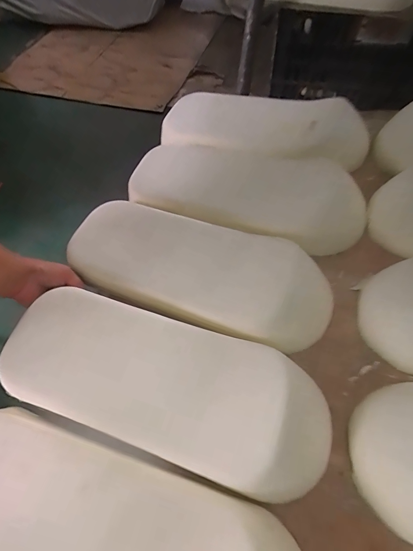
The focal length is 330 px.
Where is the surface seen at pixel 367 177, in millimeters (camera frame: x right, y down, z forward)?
(283, -171, 570)

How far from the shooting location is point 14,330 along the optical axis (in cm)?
42.3

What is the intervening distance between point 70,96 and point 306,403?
1.443 meters

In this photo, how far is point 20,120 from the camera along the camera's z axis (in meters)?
1.273

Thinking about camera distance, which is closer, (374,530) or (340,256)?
(374,530)

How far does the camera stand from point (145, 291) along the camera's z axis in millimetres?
486

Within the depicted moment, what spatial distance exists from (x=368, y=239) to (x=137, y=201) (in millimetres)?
393

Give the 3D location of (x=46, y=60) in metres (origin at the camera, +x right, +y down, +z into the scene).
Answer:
(-0.716, -0.962, 1.458)

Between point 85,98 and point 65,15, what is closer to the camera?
point 85,98

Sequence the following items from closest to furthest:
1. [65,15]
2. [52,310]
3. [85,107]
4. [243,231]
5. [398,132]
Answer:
[52,310], [243,231], [398,132], [85,107], [65,15]

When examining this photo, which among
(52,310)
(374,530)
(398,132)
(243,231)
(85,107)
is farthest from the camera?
(85,107)

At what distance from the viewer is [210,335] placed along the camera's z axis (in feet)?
1.405

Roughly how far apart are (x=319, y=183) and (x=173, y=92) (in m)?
0.946

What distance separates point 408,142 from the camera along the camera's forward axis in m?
0.639

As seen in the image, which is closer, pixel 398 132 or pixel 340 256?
pixel 340 256

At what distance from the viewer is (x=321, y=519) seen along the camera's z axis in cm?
35.2

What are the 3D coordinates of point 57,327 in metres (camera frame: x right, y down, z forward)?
(-0.198, 0.069, 0.432)

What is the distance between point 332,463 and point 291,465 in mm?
65

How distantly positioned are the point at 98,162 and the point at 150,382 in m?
1.017

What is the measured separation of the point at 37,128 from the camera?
125.9cm

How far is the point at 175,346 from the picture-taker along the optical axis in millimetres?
430

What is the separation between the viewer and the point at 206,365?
0.414 metres

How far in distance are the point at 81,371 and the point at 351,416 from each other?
33.4 cm
